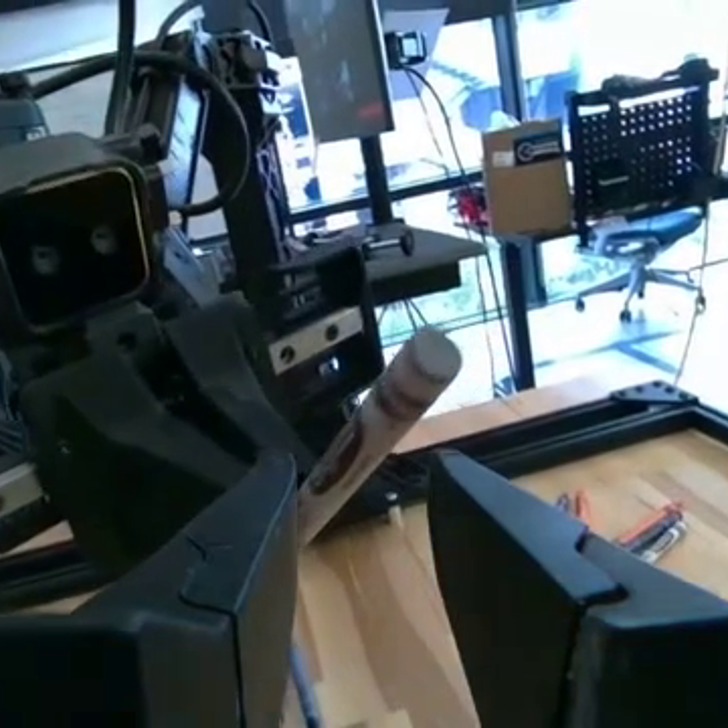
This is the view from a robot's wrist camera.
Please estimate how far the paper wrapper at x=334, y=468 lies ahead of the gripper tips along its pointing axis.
Still 0.6in.

